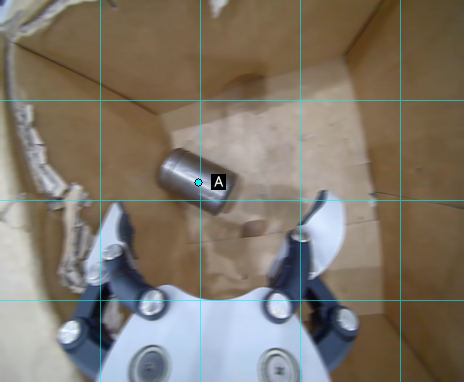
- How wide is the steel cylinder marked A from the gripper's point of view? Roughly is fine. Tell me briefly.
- The width across the steel cylinder marked A works out to 5 centimetres.
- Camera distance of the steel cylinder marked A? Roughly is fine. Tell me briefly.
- In this image, the depth of the steel cylinder marked A is roughly 17 centimetres.
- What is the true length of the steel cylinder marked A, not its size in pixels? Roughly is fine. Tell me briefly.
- Taking its longest dimension, the steel cylinder marked A measures about 9 centimetres.
